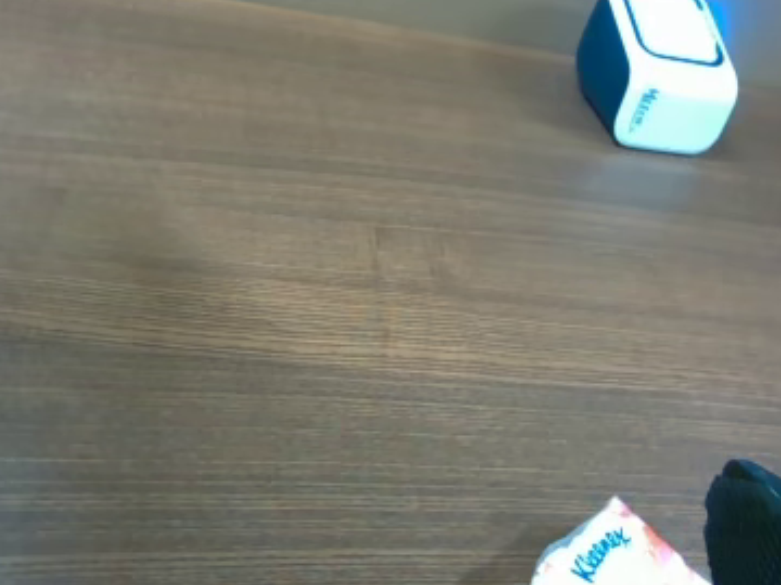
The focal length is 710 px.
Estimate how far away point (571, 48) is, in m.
0.63
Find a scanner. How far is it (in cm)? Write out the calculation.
Position in the image: (660, 63)
Endpoints: (576, 52), (736, 79)
Span in the image = √((736 − 576)² + (79 − 52)²) = 162 px
Actual span ≈ 11.9 cm
Distance from the camera = focal length × actual span ÷ span in the image = 710 × 11.9 ÷ 162 = 52.2 cm
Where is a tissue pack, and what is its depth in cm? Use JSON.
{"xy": [628, 575], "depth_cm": 23.0}
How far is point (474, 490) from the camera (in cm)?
27.7
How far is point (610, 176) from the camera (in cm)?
48.3
